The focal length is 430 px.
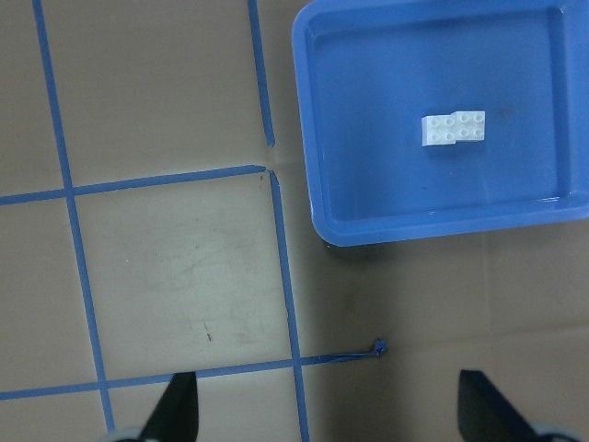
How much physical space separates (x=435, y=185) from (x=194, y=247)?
29.5 centimetres

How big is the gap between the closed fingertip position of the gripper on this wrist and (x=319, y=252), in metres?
0.352

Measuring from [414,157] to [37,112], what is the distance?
0.442 m

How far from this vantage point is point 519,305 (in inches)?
20.43

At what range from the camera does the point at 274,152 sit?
498 millimetres

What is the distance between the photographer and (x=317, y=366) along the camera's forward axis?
52.7 cm

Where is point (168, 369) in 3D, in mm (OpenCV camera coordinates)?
(-160, 185, 527)

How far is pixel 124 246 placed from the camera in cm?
51.0

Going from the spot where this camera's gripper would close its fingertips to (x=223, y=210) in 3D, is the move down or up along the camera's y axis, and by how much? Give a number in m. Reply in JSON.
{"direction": "up", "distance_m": 0.070}

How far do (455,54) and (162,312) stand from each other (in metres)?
0.459

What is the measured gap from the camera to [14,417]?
532mm

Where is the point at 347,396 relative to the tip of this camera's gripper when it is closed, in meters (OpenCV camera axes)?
(0.049, 0.162, 0.371)

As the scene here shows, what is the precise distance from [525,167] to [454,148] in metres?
0.088

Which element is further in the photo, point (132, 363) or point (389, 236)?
point (132, 363)

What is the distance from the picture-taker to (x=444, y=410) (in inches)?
21.02

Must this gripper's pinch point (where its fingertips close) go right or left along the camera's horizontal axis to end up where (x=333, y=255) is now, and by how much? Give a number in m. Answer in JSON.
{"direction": "right", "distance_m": 0.030}

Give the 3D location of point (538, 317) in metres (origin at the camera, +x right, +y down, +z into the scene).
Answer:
(0.295, 0.119, 0.521)

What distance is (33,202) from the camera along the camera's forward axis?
0.503 m

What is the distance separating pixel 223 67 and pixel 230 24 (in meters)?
0.048

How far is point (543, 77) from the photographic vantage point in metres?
0.487

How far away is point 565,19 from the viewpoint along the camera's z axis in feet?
1.560

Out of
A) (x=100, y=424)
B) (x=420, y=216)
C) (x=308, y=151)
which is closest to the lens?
(x=308, y=151)

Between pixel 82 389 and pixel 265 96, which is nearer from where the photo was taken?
pixel 265 96

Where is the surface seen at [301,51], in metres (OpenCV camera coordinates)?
(0.003, -0.180, 0.454)

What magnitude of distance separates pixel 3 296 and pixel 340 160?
0.440 meters

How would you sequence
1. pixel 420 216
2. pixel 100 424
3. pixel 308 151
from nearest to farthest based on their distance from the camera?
pixel 308 151
pixel 420 216
pixel 100 424
